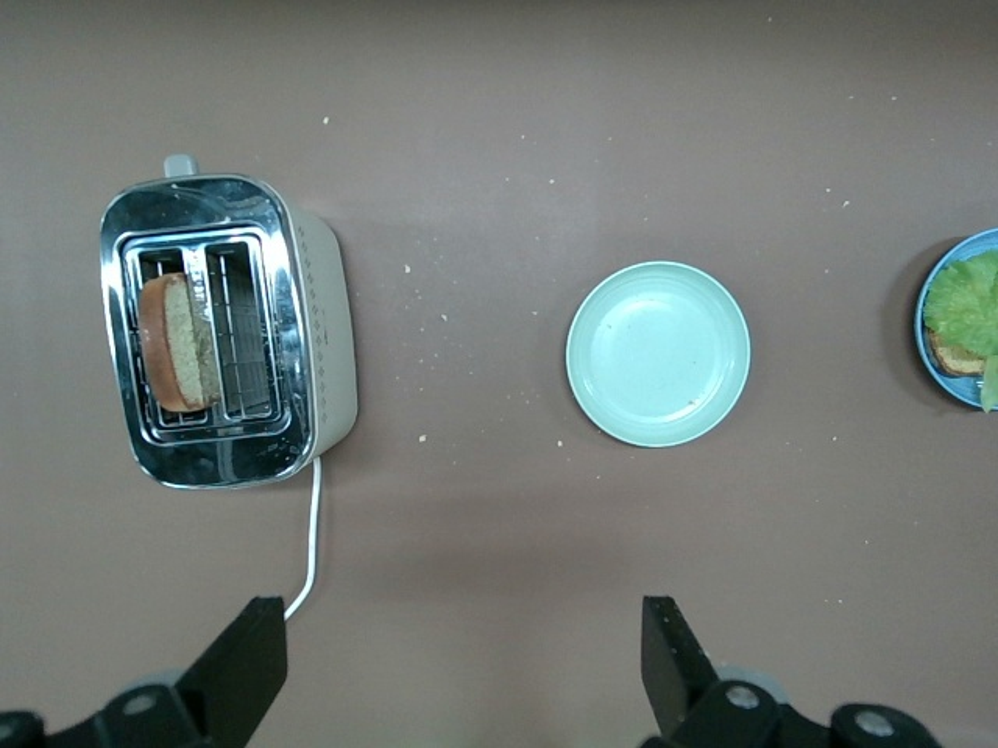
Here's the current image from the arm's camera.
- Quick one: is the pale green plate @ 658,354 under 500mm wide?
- yes
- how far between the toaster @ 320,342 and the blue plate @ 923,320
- approx 630mm
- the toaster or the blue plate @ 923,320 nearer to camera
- It looks like the toaster is nearer.
